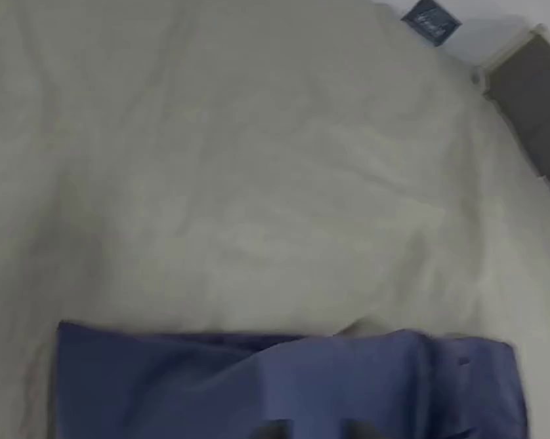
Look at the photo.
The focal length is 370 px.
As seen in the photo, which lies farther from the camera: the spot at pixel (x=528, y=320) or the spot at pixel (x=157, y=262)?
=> the spot at pixel (x=528, y=320)
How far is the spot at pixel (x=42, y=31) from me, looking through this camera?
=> 9.5 inches
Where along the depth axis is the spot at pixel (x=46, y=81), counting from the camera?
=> 8.7 inches
